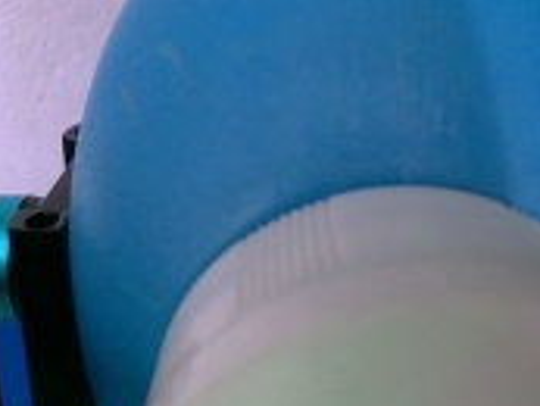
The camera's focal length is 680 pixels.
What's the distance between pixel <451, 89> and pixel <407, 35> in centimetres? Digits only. 0.8
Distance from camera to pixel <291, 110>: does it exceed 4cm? Yes
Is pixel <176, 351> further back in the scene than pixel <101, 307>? No
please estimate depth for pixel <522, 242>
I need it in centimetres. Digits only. 7.2
